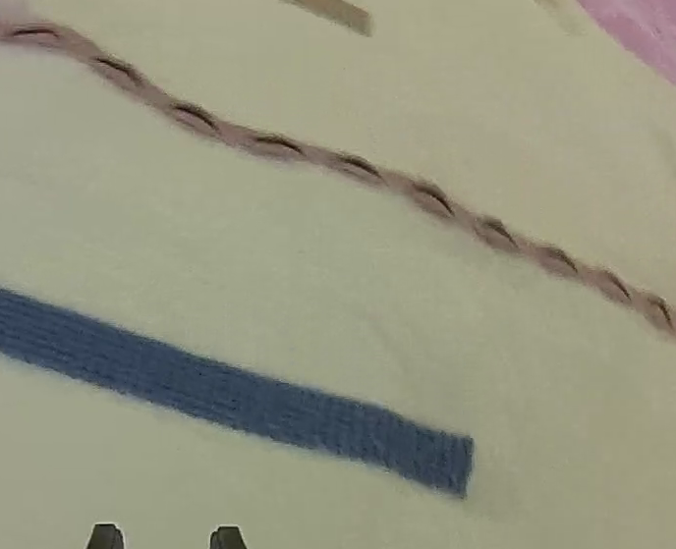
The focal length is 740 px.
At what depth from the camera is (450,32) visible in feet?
1.349

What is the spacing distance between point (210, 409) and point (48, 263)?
71 mm

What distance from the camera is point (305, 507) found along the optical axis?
22.1 centimetres

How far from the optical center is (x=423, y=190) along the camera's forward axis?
31.9 cm

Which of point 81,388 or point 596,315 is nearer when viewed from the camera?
point 81,388

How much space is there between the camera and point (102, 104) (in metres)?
0.272

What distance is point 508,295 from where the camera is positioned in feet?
1.012

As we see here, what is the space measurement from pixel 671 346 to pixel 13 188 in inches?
12.42

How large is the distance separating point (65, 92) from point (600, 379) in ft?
0.842

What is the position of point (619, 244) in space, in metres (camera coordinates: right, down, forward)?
(0.153, -0.020, 0.374)

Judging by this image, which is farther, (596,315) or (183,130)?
(596,315)

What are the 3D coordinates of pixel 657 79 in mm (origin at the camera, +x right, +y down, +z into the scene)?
(256, -155, 522)

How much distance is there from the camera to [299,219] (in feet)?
0.910

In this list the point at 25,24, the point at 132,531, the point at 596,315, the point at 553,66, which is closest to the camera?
the point at 132,531

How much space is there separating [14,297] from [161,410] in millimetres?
59

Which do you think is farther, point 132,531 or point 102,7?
point 102,7

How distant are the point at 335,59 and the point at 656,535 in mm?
265

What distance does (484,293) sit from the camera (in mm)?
302

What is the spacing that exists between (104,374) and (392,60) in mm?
235

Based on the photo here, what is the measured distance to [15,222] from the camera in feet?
0.743

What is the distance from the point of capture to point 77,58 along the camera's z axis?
0.283m

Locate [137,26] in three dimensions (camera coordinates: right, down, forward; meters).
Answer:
(-0.085, -0.114, 0.307)

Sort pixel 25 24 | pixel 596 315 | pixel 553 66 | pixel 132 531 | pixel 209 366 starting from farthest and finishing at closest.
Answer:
pixel 553 66 → pixel 596 315 → pixel 25 24 → pixel 209 366 → pixel 132 531
